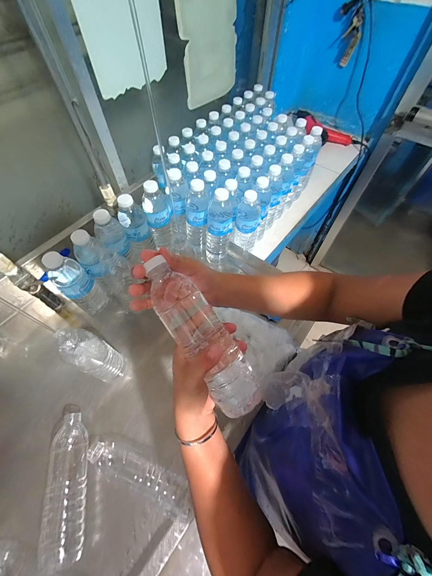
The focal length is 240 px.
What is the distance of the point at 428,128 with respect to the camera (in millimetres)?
852

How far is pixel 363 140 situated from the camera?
3.407ft

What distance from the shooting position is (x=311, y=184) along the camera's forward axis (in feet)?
3.377

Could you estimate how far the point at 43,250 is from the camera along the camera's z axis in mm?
567

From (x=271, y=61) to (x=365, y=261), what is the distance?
192.1cm

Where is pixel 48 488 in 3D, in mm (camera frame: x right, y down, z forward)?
(-289, 345, 409)

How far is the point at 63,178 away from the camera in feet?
2.013

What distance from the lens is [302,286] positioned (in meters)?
0.384

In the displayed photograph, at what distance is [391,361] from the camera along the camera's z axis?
0.766 ft

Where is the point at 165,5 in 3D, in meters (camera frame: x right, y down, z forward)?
(-0.113, -0.633, 0.532)

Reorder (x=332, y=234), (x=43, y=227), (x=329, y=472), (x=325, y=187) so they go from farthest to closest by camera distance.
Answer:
(x=332, y=234), (x=325, y=187), (x=43, y=227), (x=329, y=472)

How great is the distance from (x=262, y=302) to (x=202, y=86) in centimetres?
74.2

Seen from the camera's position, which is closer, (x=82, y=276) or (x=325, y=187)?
(x=82, y=276)

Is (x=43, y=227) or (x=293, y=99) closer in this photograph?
(x=43, y=227)

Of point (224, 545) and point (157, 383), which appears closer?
point (224, 545)

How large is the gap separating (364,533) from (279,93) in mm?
1367

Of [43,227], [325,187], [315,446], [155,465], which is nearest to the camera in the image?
[315,446]

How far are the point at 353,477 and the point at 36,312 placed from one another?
72.1 centimetres

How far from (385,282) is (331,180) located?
0.853 metres

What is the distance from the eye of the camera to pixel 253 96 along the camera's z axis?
2.745 feet

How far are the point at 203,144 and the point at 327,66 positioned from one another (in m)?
0.707

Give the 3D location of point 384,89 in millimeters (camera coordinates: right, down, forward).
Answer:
(659, -778, 931)

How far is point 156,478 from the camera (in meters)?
0.417
